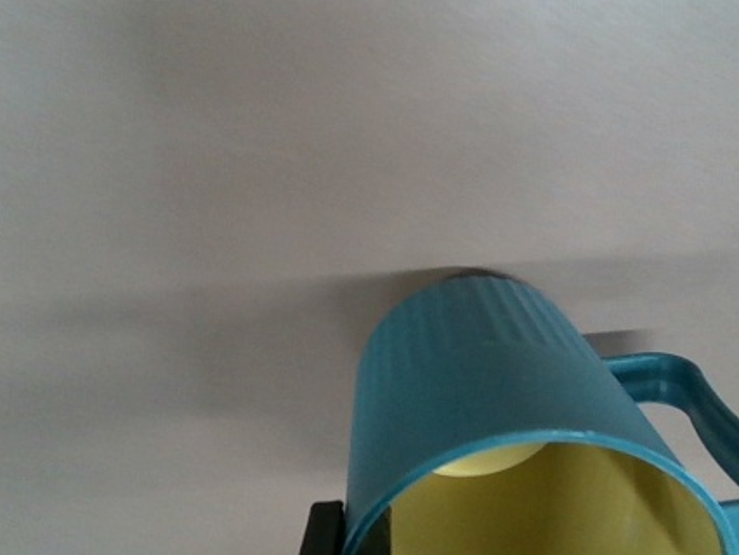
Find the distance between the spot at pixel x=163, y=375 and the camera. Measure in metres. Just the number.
0.241
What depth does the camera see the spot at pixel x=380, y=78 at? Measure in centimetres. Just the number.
19.8
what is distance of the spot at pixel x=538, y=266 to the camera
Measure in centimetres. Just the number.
21.9
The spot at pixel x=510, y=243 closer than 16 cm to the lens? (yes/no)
No
